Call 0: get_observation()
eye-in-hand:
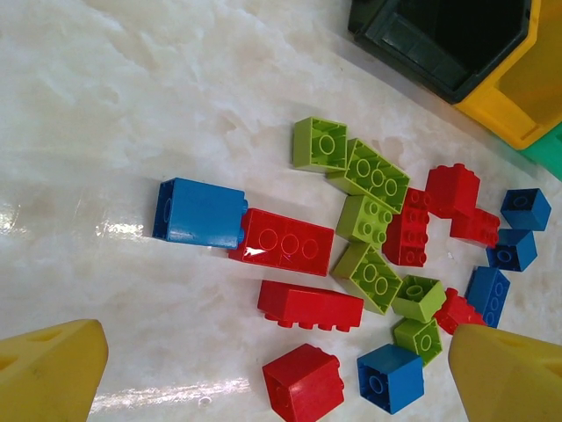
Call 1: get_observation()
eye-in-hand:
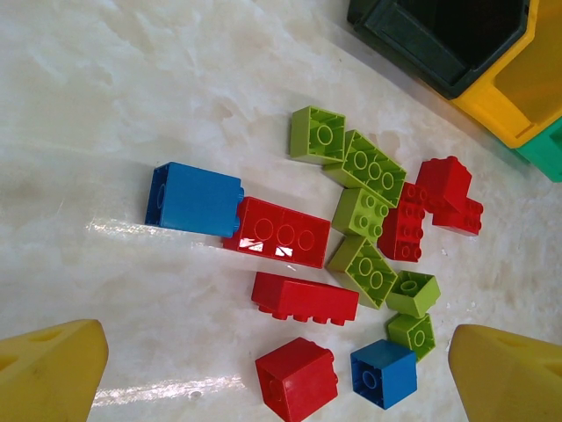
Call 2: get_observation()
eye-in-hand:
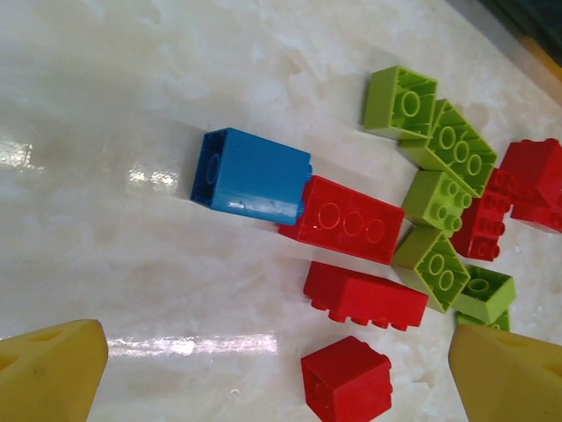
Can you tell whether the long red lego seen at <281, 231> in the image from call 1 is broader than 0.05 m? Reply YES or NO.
NO
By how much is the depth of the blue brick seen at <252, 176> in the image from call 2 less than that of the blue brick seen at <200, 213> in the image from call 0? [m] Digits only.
0.04
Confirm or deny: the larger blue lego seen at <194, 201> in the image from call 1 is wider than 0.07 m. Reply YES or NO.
NO
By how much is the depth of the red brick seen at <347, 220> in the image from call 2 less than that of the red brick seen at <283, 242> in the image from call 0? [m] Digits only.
0.04
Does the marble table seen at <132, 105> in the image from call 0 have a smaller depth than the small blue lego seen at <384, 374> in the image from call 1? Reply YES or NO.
YES
